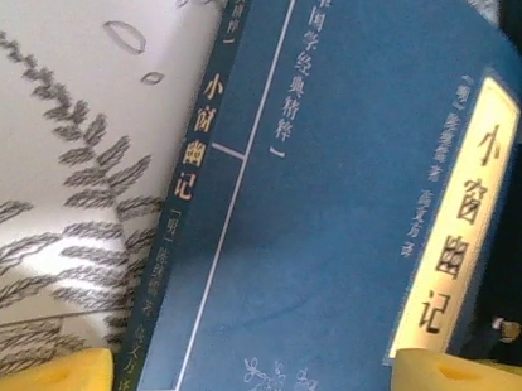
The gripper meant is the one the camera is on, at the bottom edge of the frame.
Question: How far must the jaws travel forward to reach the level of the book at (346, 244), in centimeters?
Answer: 4 cm

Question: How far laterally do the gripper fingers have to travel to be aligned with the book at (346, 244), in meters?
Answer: right by 0.02 m

